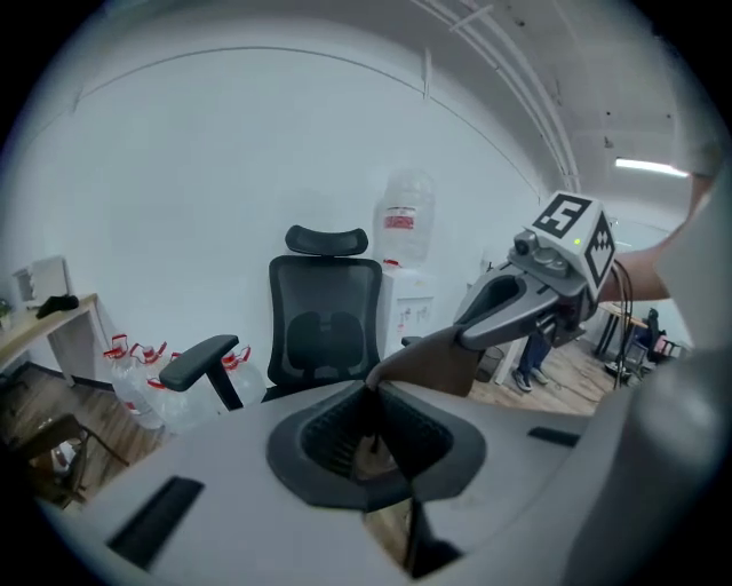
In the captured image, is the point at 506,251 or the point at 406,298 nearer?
the point at 406,298

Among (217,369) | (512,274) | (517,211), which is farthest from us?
(517,211)

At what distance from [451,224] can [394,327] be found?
0.895m

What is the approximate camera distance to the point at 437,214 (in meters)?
1.090

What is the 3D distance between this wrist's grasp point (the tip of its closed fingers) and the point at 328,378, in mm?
736

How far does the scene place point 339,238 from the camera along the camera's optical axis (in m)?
0.785

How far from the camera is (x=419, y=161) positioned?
930 mm

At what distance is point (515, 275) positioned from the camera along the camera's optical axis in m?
0.160

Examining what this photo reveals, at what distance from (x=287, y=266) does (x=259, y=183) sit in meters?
0.420

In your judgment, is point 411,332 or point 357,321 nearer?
point 357,321

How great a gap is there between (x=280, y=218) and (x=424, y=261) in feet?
2.532

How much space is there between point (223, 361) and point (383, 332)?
740 mm

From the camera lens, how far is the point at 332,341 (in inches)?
28.07

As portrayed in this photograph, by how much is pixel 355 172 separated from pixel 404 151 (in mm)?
372

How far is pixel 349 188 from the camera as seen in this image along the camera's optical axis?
2.697ft

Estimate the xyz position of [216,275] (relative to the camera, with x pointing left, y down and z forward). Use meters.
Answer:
(0.726, -0.084, 0.670)

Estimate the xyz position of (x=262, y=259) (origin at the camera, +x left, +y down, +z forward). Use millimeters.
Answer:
(508, -162, 747)

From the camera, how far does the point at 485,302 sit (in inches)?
7.26

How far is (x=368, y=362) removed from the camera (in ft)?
2.436

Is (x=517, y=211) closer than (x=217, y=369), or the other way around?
(x=217, y=369)

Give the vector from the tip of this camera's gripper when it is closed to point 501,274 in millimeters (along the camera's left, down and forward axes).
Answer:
(-152, -76, 67)

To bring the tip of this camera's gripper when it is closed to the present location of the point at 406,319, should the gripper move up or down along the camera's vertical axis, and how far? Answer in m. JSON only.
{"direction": "down", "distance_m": 0.086}

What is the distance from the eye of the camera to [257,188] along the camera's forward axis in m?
0.649

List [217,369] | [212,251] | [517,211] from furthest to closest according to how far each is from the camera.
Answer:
[517,211] → [212,251] → [217,369]

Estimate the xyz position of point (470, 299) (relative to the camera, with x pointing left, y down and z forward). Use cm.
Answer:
(-12.2, 0.8, 18.8)

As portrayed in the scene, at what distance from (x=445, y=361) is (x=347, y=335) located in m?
0.615

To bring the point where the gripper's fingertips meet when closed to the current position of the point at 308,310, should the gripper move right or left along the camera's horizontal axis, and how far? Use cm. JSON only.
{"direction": "left", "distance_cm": 26.7}
